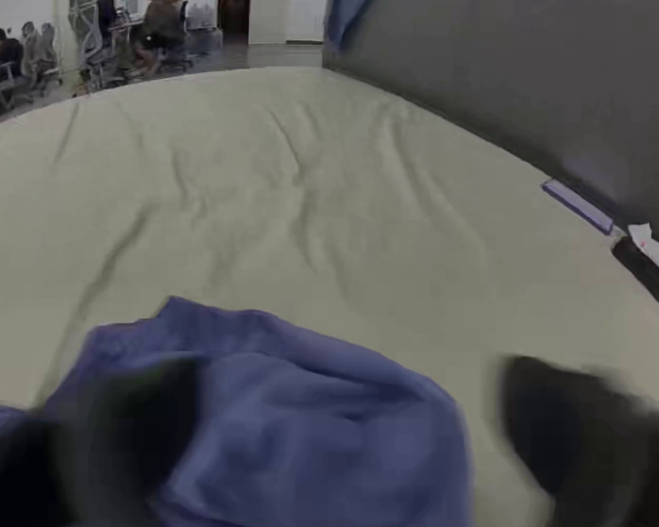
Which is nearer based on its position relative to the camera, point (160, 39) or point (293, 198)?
point (293, 198)

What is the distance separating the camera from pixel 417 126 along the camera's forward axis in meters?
0.616

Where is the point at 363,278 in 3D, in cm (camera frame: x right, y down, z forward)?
(3.2, 1.5, 28.7)

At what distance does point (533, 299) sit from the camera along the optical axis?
279mm

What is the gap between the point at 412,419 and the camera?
0.396ft

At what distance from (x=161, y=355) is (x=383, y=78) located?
966 millimetres

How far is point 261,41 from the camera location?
542.3 centimetres

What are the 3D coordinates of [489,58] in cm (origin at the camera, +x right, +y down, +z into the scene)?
(36.5, -45.7, 50.2)

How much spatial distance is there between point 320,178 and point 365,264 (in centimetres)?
16.8

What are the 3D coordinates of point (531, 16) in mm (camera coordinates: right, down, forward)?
(419, -495, 368)

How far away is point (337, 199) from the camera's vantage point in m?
0.376

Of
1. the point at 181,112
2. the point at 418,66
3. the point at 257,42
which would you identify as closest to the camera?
the point at 181,112

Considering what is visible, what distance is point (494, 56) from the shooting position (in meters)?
0.488

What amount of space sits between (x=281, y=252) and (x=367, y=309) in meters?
0.105

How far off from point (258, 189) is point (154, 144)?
255 millimetres

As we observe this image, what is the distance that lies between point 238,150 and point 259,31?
7.059 meters

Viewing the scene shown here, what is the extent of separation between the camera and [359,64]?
0.874 meters

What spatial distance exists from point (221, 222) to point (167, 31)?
3.968m

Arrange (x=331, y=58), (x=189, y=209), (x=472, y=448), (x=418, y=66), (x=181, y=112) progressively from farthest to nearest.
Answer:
(x=331, y=58), (x=418, y=66), (x=181, y=112), (x=189, y=209), (x=472, y=448)

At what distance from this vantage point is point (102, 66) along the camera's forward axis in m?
2.241

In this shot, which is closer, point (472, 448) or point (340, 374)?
point (340, 374)

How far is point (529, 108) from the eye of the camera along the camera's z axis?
48.2 cm

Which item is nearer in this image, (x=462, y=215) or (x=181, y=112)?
(x=462, y=215)
